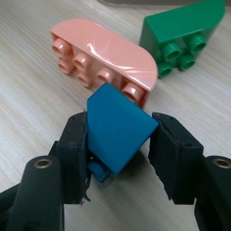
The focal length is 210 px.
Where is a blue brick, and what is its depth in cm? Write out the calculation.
Position in the image: (116, 132)
Edge pixels: (91, 151), (131, 102)
Apparent size = sqrt((131 - 91)^2 + (151 - 102)^2) = 63 px
Physical size ≈ 2.4 cm
Distance from the camera = focal length * physical size / apparent size = 210 * 2.4 / 63 = 8.0 cm
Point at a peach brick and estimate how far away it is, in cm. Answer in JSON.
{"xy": [106, 53], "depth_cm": 10.6}
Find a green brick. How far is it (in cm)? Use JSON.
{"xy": [182, 26], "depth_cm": 11.3}
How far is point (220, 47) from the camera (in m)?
0.14
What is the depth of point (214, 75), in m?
0.14
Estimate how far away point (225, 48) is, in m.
0.14
